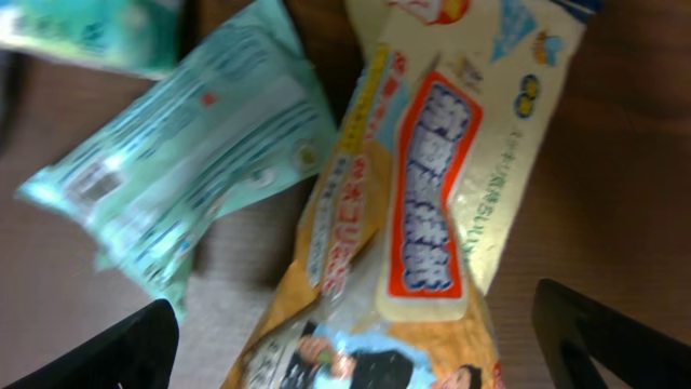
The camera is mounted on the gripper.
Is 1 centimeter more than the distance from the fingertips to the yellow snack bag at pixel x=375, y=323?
no

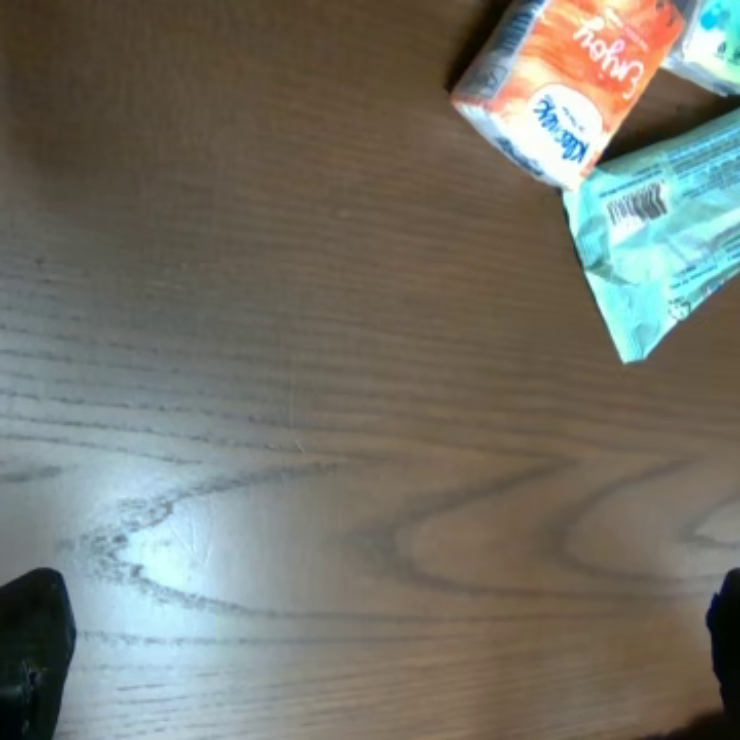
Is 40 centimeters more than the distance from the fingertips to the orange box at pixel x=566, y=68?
yes

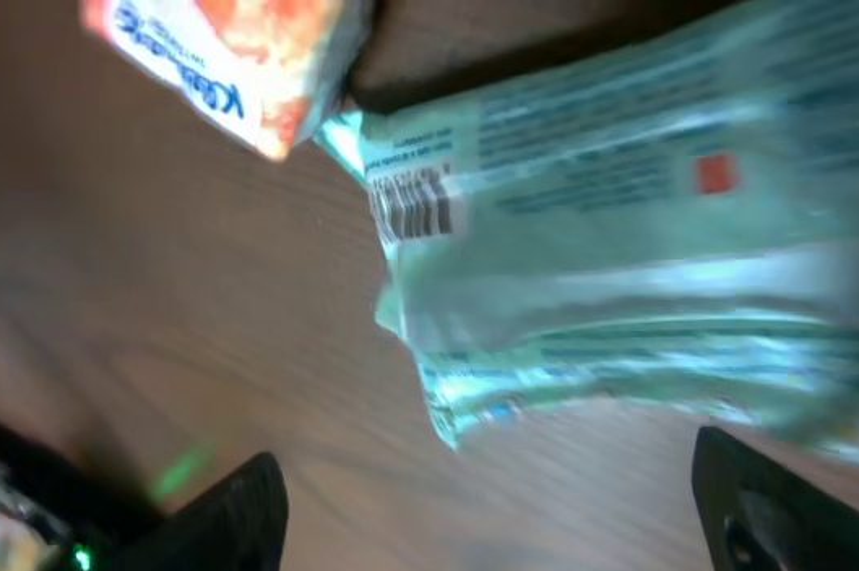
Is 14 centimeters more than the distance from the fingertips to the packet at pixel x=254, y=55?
yes

